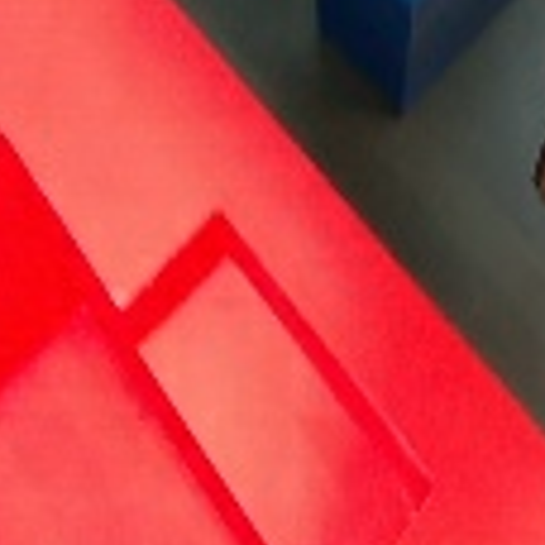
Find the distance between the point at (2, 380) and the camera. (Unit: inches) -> Approximately 6.0in
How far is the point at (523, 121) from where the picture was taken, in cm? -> Approximately 17.3cm
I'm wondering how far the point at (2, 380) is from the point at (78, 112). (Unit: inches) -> Approximately 2.1in
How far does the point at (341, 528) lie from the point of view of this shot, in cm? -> Approximately 10.0cm
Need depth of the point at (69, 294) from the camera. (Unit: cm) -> Approximately 15.1cm
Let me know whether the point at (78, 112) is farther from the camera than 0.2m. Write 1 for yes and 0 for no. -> 0
